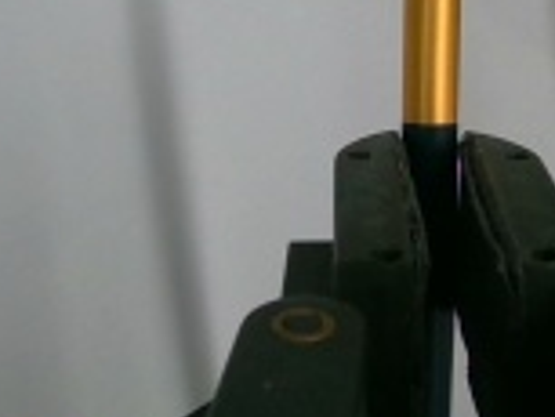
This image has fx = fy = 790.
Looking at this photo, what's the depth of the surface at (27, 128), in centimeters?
16 centimeters
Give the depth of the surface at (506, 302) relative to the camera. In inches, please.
3 inches
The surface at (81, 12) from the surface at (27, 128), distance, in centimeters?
3 centimeters
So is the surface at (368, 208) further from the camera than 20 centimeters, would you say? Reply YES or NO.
NO
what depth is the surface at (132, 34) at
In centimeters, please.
17 centimeters
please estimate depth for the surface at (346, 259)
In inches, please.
3 inches
